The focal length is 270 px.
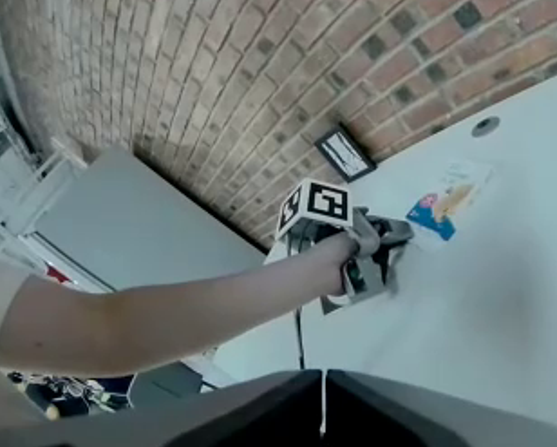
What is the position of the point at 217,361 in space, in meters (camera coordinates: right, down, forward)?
(-0.193, 0.411, 0.779)

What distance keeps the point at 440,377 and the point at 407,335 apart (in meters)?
0.075

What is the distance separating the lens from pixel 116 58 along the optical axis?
845 mm

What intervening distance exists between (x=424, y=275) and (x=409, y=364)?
5.01 inches

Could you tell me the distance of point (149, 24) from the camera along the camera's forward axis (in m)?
0.681

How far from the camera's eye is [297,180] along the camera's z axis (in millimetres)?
928

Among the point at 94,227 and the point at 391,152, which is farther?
the point at 94,227

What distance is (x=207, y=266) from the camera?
121.5cm

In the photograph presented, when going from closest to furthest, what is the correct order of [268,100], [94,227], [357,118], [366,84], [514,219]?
1. [514,219]
2. [366,84]
3. [357,118]
4. [268,100]
5. [94,227]

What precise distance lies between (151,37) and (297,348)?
91.9 cm

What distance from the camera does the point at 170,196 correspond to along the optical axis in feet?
4.020

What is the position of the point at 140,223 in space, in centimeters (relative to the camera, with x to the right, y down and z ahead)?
(-58.2, -0.4, 112.6)

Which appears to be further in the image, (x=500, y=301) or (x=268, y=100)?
(x=268, y=100)

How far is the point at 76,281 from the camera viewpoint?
37.07 inches

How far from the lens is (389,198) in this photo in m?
0.549

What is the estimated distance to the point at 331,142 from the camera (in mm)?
710

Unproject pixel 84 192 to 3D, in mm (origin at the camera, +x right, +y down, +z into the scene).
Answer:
(-797, -130, 1039)

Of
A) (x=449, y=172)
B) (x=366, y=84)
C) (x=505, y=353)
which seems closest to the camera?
(x=505, y=353)

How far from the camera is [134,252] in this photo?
1.081m

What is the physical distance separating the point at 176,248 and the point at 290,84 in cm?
83.0

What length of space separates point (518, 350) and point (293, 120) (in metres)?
0.713

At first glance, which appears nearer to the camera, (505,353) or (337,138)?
(505,353)

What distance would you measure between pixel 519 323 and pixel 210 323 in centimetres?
30.9
